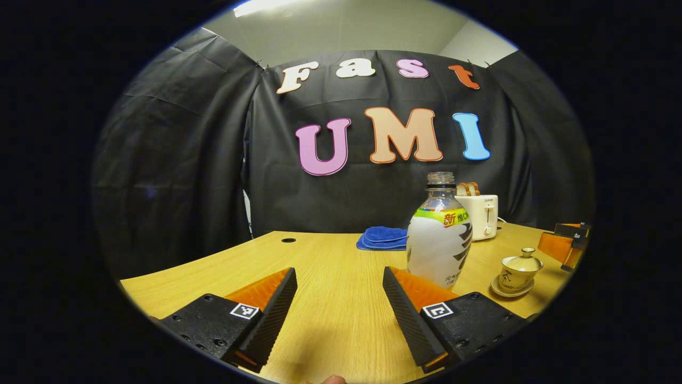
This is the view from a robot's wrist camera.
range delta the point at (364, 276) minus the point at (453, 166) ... -375 millimeters
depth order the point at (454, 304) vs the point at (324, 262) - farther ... the point at (324, 262)
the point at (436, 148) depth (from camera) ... 708 millimeters
